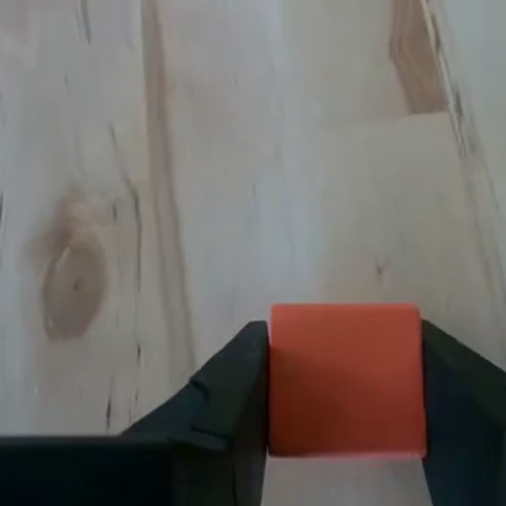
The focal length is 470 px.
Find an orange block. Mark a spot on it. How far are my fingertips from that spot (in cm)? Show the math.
Where the fingertips would meet: at (341, 347), depth ~ 11.0 cm
Orange block: at (347, 412), depth ~ 8.7 cm
Forward = object depth - fingertip depth = 8.7 - 11.0 = -2.3 cm
Right of the fingertips ~ -0.1 cm
Down from the fingertips ~ 0.8 cm
Distance = sqrt(forward**2 + right**2 + down**2) = sqrt((-2.3)**2 + (-0.1)**2 + 0.8**2) = 2.4 cm
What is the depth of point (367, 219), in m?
0.128
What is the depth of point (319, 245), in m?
0.126
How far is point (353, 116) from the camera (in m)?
0.136
